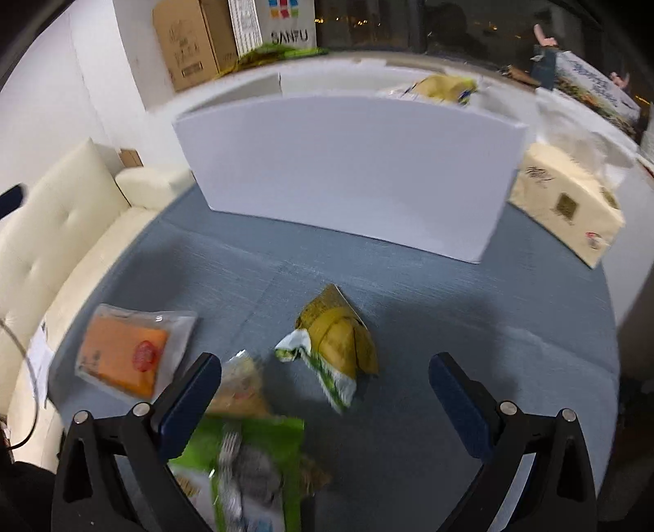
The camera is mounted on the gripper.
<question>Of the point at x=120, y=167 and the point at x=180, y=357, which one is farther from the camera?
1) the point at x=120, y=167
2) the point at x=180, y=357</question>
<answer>1) the point at x=120, y=167</answer>
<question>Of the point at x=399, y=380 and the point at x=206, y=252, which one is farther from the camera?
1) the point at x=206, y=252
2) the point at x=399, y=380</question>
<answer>1) the point at x=206, y=252</answer>
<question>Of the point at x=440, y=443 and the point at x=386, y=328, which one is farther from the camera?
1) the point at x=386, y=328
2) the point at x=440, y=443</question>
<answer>1) the point at x=386, y=328</answer>
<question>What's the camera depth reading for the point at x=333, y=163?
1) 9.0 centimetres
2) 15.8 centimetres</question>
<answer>2) 15.8 centimetres</answer>
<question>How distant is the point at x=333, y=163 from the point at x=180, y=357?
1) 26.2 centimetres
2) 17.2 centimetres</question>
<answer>2) 17.2 centimetres</answer>
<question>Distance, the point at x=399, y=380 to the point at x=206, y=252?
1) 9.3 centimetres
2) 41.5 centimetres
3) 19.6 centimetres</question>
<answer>3) 19.6 centimetres</answer>
